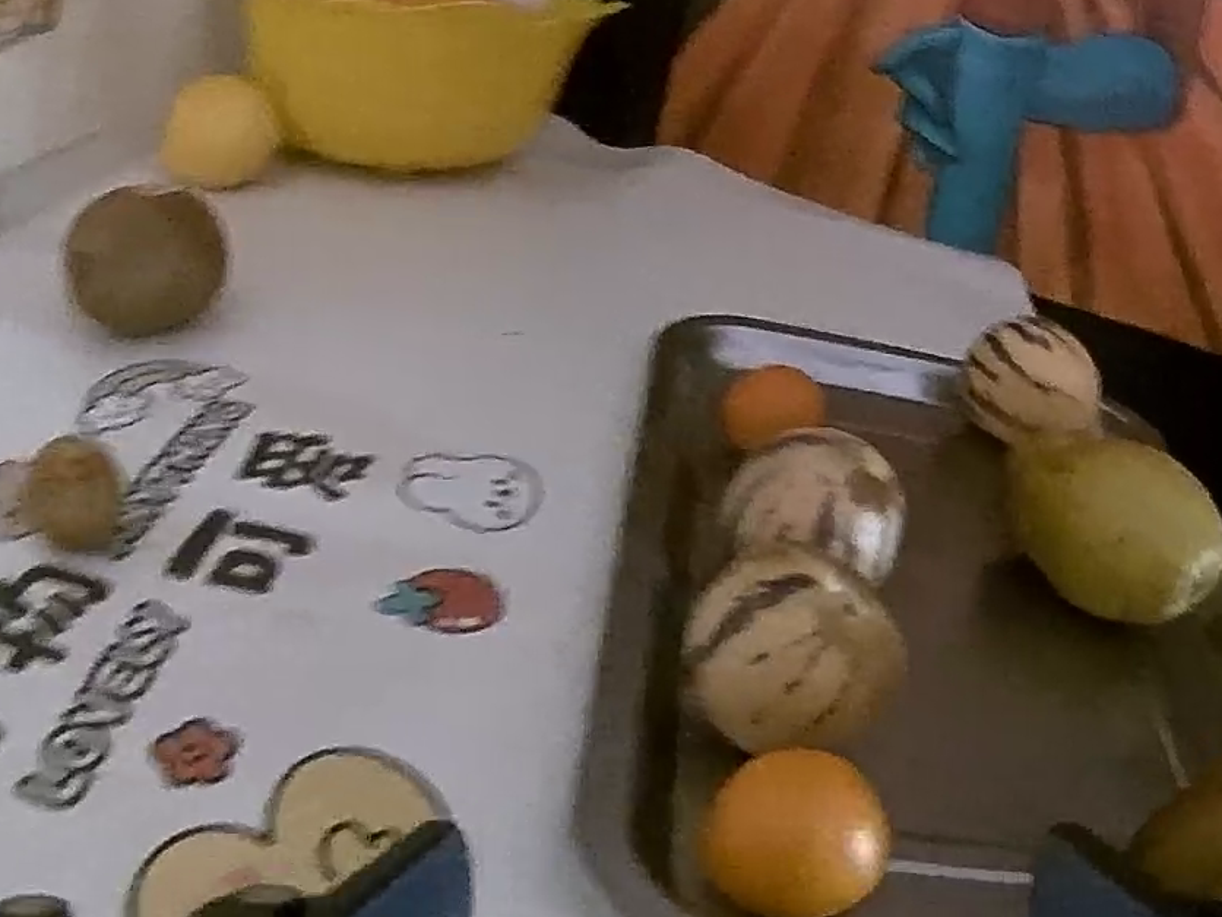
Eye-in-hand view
Hooking the yellow pear and towing it rightward across the picture would take it which way, toward the centre or away from the centre?
=> away from the centre
Dragging both straight at the camera, does the larger orange at x=797, y=832 reach it after the lemon?
=> no
Shifting the small brown fruit at x=73, y=489 which way, right or left in the camera view, would widen the horizontal gap between it and the yellow pear?
=> left
Compared with the left side of the image, does the right side show more or less of the lemon?
=> less
Nudging the yellow bowl at x=414, y=76 so it sits nearer the image's vertical centre line means moving it which way, left or right?
=> right
A shout from the camera bounces off each object. Which of the larger orange at x=797, y=832 or the yellow pear sends its echo back slower?
=> the yellow pear
